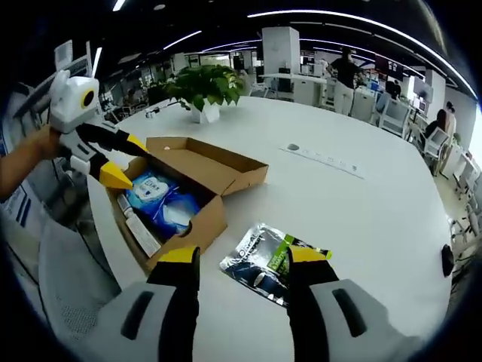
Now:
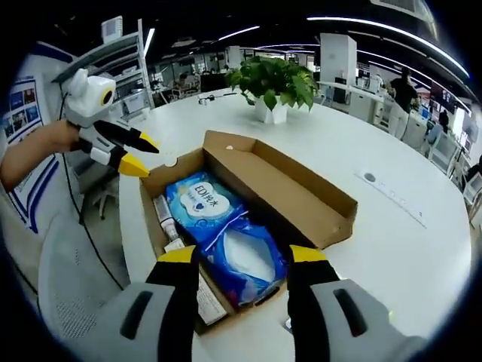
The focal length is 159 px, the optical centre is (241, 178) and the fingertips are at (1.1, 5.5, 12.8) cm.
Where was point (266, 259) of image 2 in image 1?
[190, 212]
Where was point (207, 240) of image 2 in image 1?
[153, 211]
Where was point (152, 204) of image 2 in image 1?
[116, 202]
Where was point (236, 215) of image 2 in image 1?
[170, 191]
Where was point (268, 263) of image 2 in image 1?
[190, 214]
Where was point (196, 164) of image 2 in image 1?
[143, 165]
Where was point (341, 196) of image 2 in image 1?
[248, 161]
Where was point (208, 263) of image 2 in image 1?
[154, 225]
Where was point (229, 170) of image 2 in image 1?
[166, 163]
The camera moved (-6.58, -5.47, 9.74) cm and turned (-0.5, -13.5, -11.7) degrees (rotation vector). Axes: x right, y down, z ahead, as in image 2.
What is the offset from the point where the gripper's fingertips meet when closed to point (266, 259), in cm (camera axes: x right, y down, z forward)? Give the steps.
In image 1: (190, 212)
Lens distortion: too large to triangulate
Estimated depth ≈ 17.5 cm
Right of the camera ≈ 3.1 cm
Down from the camera ≈ 10.0 cm
Offset = (right, down, depth) - fingertips = (3.1, 10.0, 17.5) - (1.1, 5.5, 12.8) = (2.0, 4.5, 4.7) cm
Would closing now pinch that exact spot? no
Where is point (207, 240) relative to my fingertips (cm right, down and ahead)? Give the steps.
In image 1: (153, 211)
Lens distortion: significant, but it mostly cancels in the depth
With the camera's turn undone = (153, 211) rotated by (0.5, 13.5, 11.7) degrees = (193, 193)
Shift in y = 193 - 240 = -47 px
Pixels from centre = 193 - 178 = 15 px
Depth = (focal length * move down - pixels from centre * move ahead) / shift = (159 * (-5.47) - 15 * 9.74) / (-47) = (-869.73 - 146.1) / (-47) = -1015.83 / (-47) = 21.6 cm
Right of the camera ≈ -5.0 cm
Down from the camera ≈ 9.1 cm
Offset = (right, down, depth) - fingertips = (-5.0, 9.1, 21.6) - (1.1, 5.5, 12.8) = (-6.1, 3.6, 8.8) cm
Would closing now pinch that exact spot? no
